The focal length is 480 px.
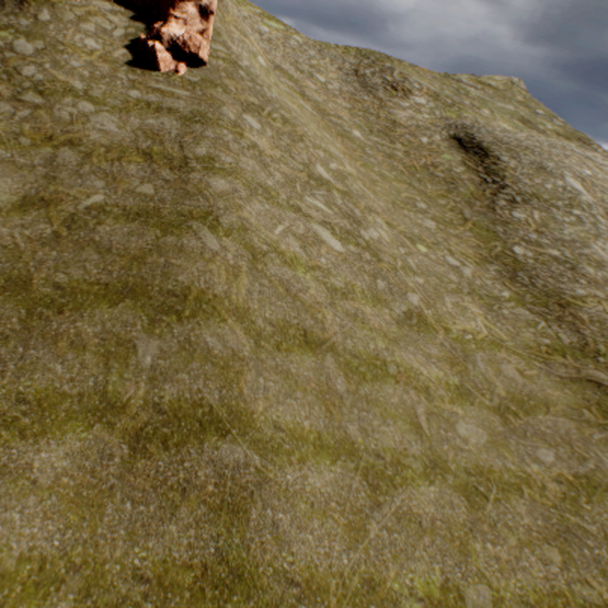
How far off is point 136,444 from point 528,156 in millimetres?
34644

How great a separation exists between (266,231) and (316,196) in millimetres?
4698

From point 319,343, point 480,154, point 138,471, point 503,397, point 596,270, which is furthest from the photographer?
point 480,154

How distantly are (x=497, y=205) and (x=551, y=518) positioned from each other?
1979 cm

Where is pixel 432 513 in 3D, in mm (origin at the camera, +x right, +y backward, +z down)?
(3099, -13556, 5125)

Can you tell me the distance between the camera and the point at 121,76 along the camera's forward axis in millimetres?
18790

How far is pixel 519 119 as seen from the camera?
53.0 m

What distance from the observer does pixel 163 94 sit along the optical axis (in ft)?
62.1

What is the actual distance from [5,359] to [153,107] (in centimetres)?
1192

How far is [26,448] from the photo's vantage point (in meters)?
9.88

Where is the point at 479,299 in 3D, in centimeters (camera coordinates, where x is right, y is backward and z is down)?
(775, -2321, -40)

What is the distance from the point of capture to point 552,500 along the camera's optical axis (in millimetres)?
15746

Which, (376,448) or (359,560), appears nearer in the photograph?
(359,560)

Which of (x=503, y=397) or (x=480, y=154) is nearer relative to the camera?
(x=503, y=397)

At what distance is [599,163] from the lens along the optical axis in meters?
47.5

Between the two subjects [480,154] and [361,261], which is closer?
[361,261]

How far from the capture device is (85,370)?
36.8ft

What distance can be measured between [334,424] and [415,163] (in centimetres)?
2368

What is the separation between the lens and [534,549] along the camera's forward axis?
14.3 metres

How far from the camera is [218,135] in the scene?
18427mm

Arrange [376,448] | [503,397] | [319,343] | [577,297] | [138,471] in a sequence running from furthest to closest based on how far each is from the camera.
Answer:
1. [577,297]
2. [503,397]
3. [319,343]
4. [376,448]
5. [138,471]

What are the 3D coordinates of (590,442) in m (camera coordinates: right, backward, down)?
(9.38, -18.32, 4.40)

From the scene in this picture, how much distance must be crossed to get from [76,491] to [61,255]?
20.6 ft
